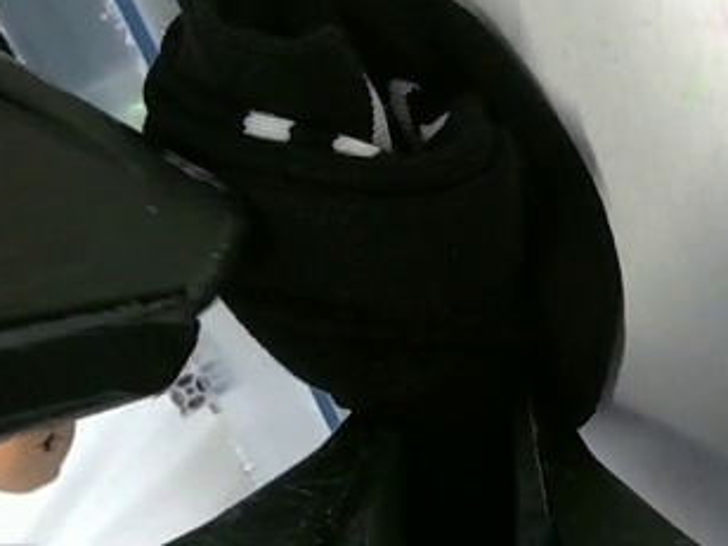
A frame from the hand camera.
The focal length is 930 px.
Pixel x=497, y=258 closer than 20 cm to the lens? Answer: Yes.
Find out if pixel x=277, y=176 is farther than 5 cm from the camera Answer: Yes.
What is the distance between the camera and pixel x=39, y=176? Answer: 9.4 cm.
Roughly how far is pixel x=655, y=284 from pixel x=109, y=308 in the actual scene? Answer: 5.8 cm.
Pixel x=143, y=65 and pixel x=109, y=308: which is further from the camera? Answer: Pixel x=143, y=65.
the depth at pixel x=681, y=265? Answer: 9.6 cm.
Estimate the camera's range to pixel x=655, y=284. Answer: 10.3 cm.
